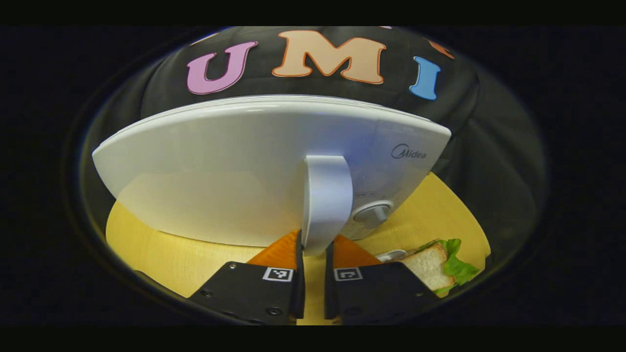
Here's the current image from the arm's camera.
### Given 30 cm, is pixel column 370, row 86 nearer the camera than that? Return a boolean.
False

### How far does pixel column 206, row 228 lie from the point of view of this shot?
It's 15.8 cm away.

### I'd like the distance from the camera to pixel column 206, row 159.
Close to 8.9 cm.

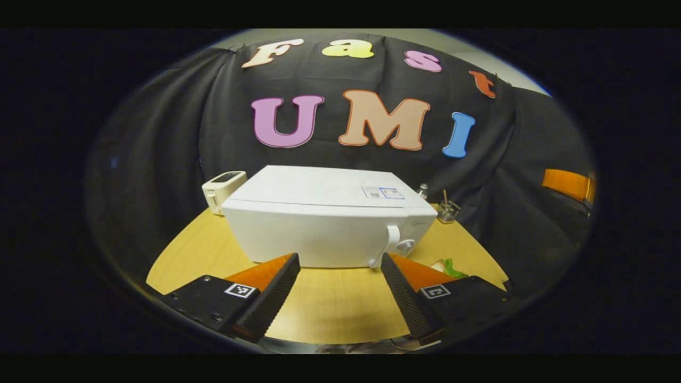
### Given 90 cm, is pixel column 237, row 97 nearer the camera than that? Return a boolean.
True

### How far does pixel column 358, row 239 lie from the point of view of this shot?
It's 31.4 cm away.

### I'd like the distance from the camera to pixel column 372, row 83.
Close to 55.0 cm.

